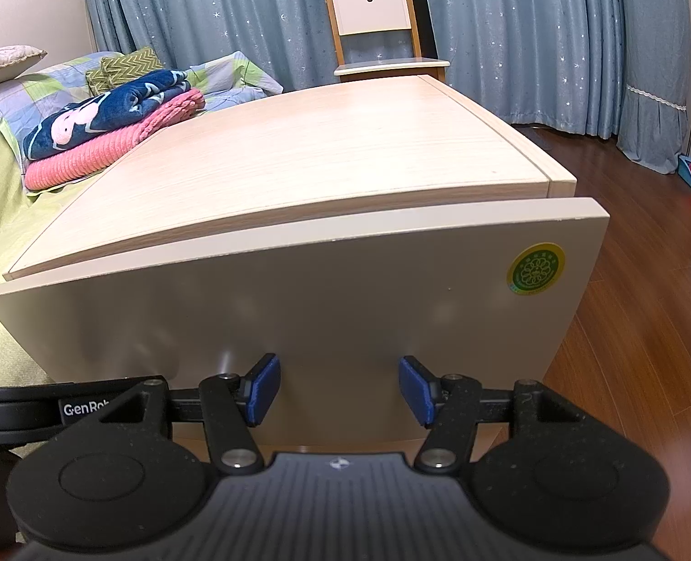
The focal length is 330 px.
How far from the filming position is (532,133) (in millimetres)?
1349

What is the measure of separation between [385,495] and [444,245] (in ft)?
0.240

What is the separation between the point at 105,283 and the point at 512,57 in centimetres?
167.8

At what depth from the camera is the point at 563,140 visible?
4.195 ft

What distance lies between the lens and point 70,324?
0.120 meters

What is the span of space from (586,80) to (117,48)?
223.9 centimetres

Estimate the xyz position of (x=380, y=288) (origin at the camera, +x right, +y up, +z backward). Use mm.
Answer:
(11, -2, -108)

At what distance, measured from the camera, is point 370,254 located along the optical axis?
10.1 cm

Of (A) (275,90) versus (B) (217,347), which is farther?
(A) (275,90)

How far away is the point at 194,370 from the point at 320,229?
87mm

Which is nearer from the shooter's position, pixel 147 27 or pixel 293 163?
pixel 293 163

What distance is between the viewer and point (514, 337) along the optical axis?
12.6 centimetres

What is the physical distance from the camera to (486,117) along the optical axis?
18.9 cm

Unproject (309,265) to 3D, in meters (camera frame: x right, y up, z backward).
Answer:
(-0.011, 0.005, -0.102)

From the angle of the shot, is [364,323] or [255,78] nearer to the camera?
[364,323]

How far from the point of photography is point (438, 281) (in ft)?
0.353

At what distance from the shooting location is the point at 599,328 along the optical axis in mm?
547
